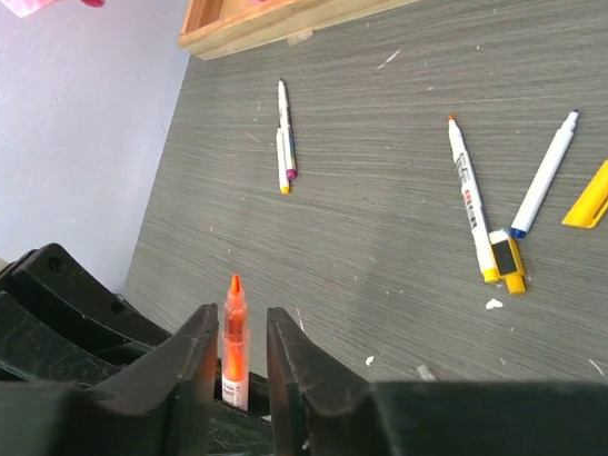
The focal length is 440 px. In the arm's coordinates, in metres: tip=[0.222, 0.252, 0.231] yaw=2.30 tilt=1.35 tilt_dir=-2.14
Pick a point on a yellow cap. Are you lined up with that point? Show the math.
Yellow cap: pixel (514, 280)
Going straight down, the gripper lands at: (241, 315)
Offset right in the image ≈ 0.018 m
Offset up in the image ≈ 0.049 m
Image right, in the arm's axes = (cos(yaw), sin(yaw)) = (cos(2.30), sin(2.30)) = (-0.666, 0.746)
Image up, in the arm's axes = (-sin(yaw), cos(yaw)) = (-0.746, -0.666)
Move = offset right × image right + offset up × image up = 0.018 × (-0.666, 0.746) + 0.049 × (-0.746, -0.666) = (-0.049, -0.019) m
Target = tip + move = (0.222, 0.252) + (-0.049, -0.019) = (0.173, 0.233) m
Length of the move = √((-0.049)² + (-0.019)²) = 0.053 m
Lined up (within 0.02 m)? 0.053 ≥ 0.02, so no
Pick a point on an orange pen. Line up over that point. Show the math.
Orange pen: pixel (235, 357)
Going straight down, the gripper lands at: (241, 315)
Offset right in the image ≈ -0.007 m
Offset up in the image ≈ -0.014 m
Image right, in the arm's axes = (cos(yaw), sin(yaw)) = (cos(2.30), sin(2.30)) = (-0.666, 0.746)
Image up, in the arm's axes = (-sin(yaw), cos(yaw)) = (-0.746, -0.666)
Move = offset right × image right + offset up × image up = -0.007 × (-0.666, 0.746) + (-0.014) × (-0.746, -0.666) = (0.015, 0.004) m
Target = tip + move = (0.222, 0.252) + (0.015, 0.004) = (0.237, 0.256) m
Length of the move = √(0.015² + 0.004²) = 0.016 m
Lined up already (within 0.02 m)? 0.016 < 0.02, so yes
